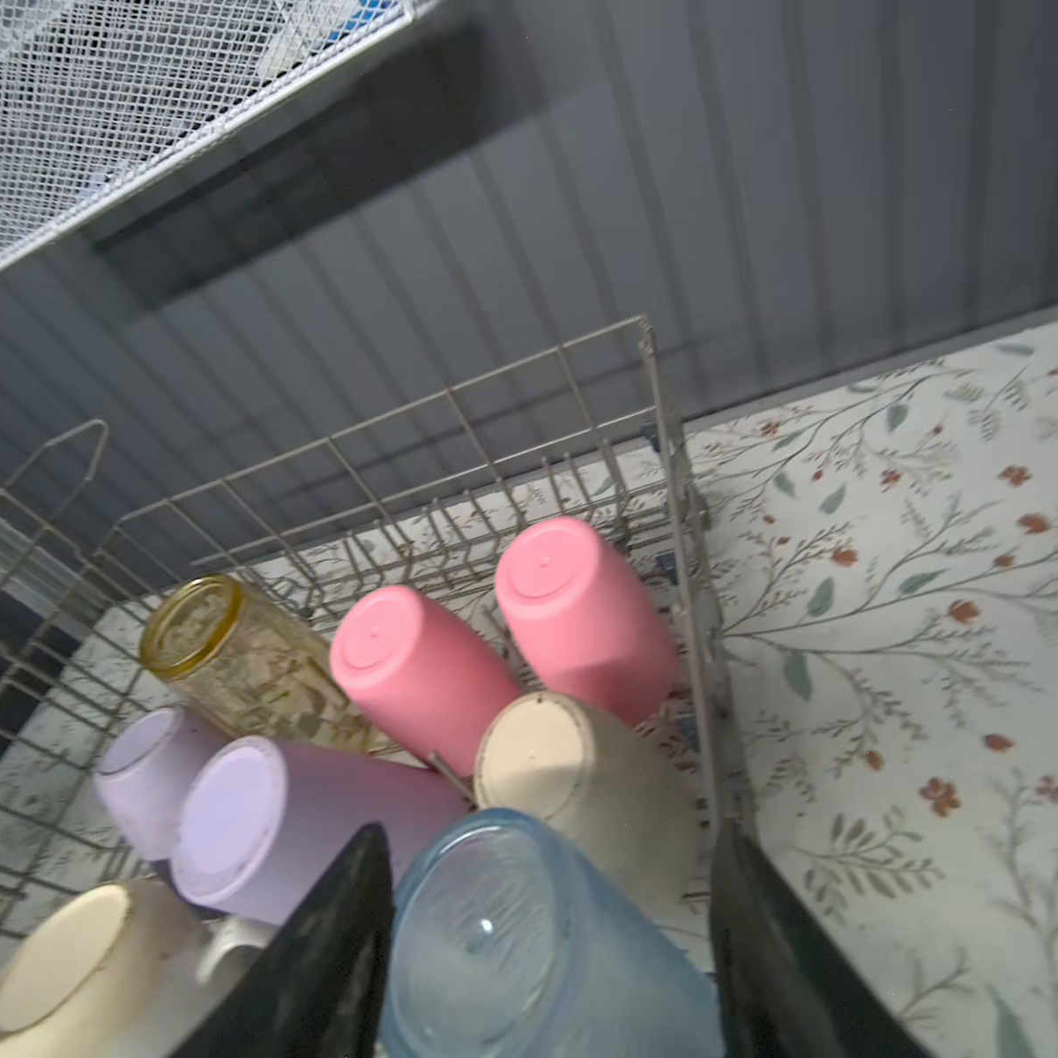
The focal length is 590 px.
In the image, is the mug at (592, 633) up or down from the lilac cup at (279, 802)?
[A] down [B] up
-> B
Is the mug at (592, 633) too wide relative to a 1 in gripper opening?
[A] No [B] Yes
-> B
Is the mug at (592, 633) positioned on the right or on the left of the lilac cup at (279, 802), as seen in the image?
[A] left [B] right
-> B
